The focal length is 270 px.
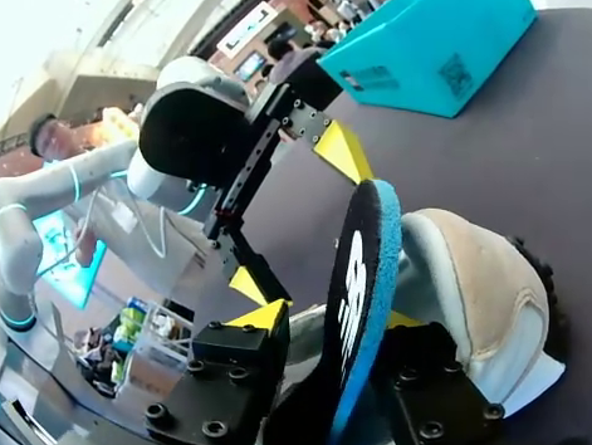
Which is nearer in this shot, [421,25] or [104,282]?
[421,25]

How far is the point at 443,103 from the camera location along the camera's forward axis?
0.852 ft

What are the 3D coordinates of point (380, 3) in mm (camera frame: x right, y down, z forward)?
(1202, -3384, 2890)

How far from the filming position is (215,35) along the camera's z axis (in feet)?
18.250

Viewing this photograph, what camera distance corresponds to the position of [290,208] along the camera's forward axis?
1.676 feet

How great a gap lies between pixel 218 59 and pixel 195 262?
6886 mm

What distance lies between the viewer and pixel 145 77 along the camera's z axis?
528.4 centimetres

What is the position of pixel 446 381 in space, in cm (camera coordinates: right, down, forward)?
(4.1, 4.7, 5.7)

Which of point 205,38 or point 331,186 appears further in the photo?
point 205,38

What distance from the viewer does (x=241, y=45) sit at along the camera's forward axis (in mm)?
5785

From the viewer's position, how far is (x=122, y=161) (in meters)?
0.550

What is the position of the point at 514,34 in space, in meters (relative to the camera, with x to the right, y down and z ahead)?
(0.306, -0.268, 0.205)

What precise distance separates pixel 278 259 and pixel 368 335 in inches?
14.25

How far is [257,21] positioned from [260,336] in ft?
24.949

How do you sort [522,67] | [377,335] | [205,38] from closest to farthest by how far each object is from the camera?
[377,335] → [522,67] → [205,38]

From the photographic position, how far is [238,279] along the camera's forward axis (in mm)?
172

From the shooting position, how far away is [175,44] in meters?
5.312

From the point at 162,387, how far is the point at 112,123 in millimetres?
4681

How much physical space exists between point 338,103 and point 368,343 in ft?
2.481

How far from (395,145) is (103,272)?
298.1 centimetres

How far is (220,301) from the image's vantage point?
524mm

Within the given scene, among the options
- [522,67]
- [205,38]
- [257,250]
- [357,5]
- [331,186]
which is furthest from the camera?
[205,38]

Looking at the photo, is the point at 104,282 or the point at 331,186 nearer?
the point at 331,186
